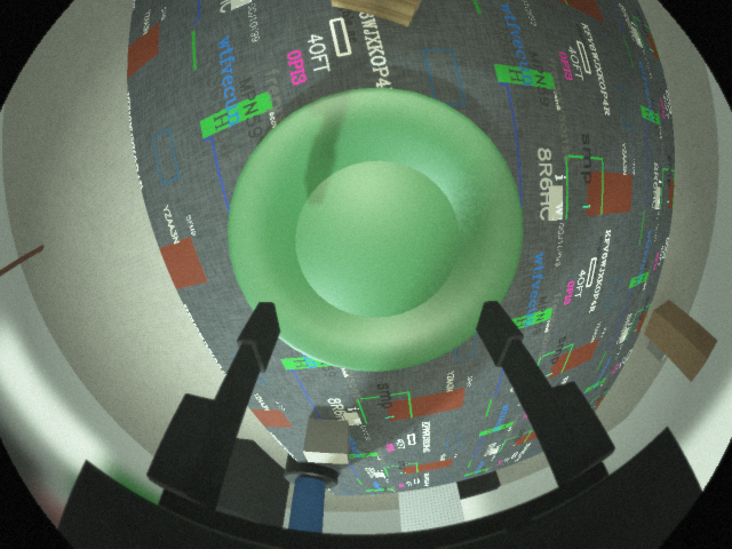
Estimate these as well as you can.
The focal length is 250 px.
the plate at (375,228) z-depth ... 15 cm.
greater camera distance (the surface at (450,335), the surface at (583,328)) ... The surface at (583,328).
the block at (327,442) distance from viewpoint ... 21 cm.
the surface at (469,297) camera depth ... 16 cm.
